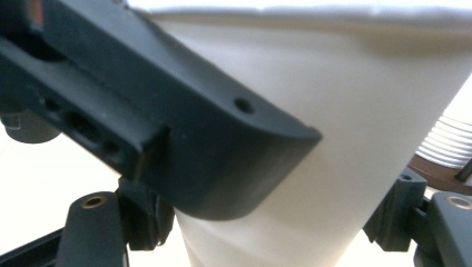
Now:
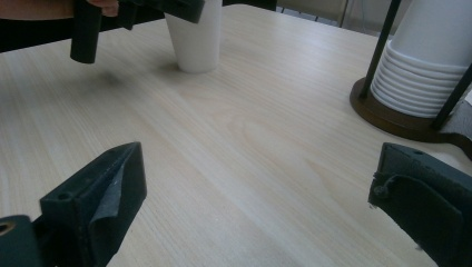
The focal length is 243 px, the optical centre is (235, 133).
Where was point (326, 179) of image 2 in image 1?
hidden
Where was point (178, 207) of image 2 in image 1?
hidden
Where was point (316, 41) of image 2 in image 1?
hidden
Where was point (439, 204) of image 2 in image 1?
on the gripper
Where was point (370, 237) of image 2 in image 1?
out of view
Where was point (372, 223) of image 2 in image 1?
out of view
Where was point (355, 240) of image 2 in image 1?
out of view
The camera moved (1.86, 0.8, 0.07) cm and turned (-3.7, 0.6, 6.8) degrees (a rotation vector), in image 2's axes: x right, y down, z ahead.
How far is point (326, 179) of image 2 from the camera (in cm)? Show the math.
In image 1: hidden, so can't triangulate
Estimated depth: about 17.7 cm
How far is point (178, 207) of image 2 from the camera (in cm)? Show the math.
In image 1: hidden, so can't triangulate
Estimated depth: about 16.0 cm
